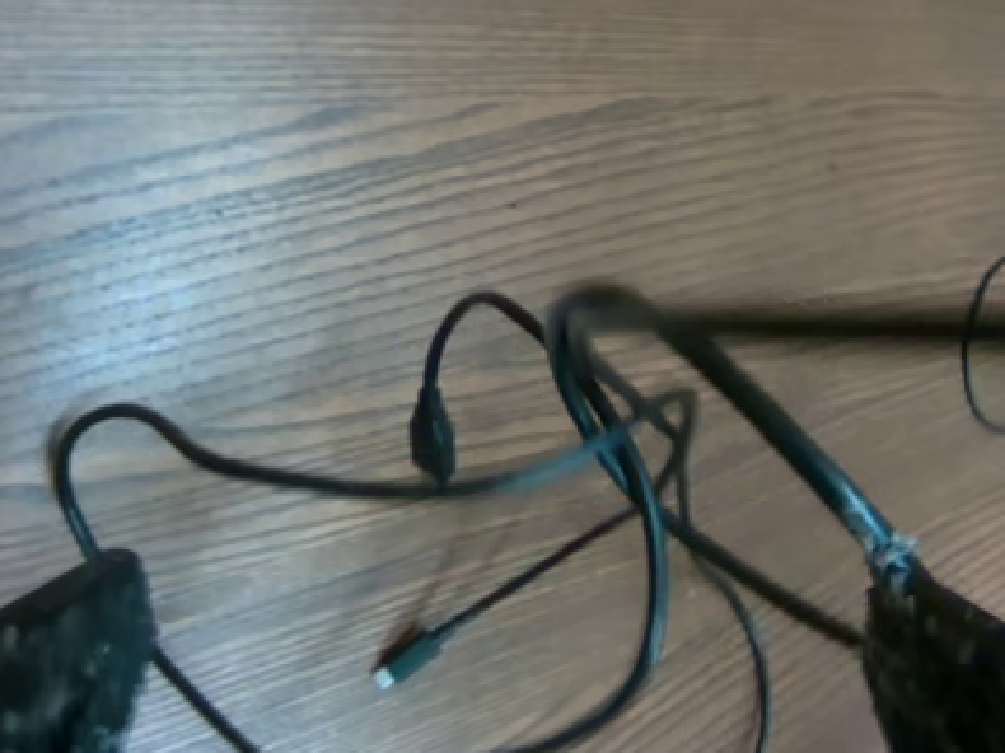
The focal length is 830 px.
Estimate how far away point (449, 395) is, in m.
0.369
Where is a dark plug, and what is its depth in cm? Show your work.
Location: (428, 423)
Opposite edges: (432, 385), (432, 476)
Size in pixels = 476 − 385 = 91 px
Real size ≈ 4.0 cm
Depth = focal length × real size ÷ size in pixels = 830 × 4.0 ÷ 91 = 36.5 cm
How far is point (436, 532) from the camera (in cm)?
36.1
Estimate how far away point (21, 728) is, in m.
0.073
